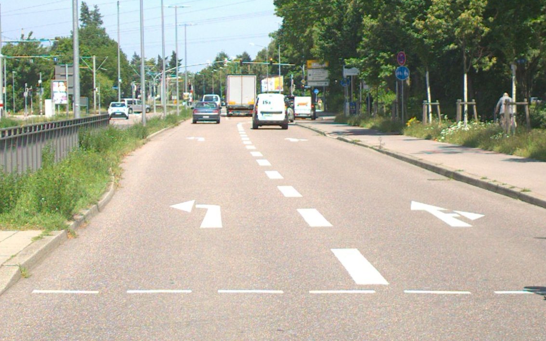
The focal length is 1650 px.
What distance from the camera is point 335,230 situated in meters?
18.6

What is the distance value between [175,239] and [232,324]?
6.71 metres

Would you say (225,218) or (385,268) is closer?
(385,268)

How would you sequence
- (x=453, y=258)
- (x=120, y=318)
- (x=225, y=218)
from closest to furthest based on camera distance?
(x=120, y=318)
(x=453, y=258)
(x=225, y=218)

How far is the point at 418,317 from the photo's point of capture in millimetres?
11498

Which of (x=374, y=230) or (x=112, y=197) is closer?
(x=374, y=230)

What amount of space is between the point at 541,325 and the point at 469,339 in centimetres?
98

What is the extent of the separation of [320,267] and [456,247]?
2.55m

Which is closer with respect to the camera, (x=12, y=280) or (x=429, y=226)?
(x=12, y=280)

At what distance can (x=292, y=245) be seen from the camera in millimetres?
16930

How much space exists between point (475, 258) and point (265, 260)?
1989 mm

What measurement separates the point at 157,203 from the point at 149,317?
12118mm

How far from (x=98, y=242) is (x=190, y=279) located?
12.0 ft

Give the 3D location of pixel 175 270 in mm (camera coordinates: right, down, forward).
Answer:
(-847, 862, 14409)

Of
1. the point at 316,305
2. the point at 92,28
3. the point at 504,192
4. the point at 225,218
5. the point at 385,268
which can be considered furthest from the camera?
the point at 92,28

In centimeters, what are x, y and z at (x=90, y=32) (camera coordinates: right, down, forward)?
(-491, -368, 4417)

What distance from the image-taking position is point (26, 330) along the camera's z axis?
34.9ft

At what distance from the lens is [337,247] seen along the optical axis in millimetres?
16696

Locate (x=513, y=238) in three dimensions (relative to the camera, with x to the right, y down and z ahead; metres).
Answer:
(2.58, 0.72, 17.83)

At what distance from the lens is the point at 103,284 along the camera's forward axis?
13292 millimetres

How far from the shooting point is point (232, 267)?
47.9 feet

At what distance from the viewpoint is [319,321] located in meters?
11.2

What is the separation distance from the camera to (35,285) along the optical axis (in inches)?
520
